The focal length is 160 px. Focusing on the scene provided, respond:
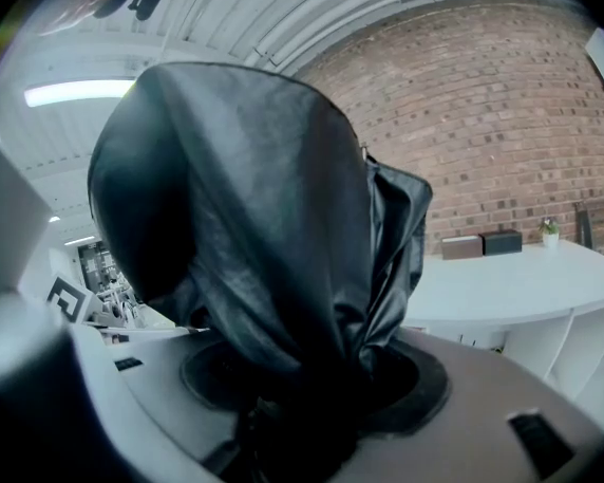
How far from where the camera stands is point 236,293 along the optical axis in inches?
2.59

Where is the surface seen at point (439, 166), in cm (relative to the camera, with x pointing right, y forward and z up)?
(75.7, 65.1, 42.0)

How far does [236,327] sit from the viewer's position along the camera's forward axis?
0.220 feet

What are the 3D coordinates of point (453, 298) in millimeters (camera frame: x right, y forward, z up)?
(488, 373, -190)

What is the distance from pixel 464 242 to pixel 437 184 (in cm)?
35.4

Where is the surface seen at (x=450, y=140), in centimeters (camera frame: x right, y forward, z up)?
(80.6, 57.3, 56.5)

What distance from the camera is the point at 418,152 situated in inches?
27.90

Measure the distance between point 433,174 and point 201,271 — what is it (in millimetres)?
1067

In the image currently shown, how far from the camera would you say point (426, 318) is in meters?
0.354

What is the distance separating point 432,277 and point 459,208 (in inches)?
18.12

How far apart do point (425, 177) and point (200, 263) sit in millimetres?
1058

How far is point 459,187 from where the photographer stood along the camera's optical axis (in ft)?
1.980

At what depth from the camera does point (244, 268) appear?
0.066 m

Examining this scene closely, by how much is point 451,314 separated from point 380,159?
3.005 ft

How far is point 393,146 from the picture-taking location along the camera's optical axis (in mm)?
795

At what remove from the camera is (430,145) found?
0.654 meters

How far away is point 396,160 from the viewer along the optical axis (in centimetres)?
80.3

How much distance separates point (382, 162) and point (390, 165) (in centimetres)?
5.3
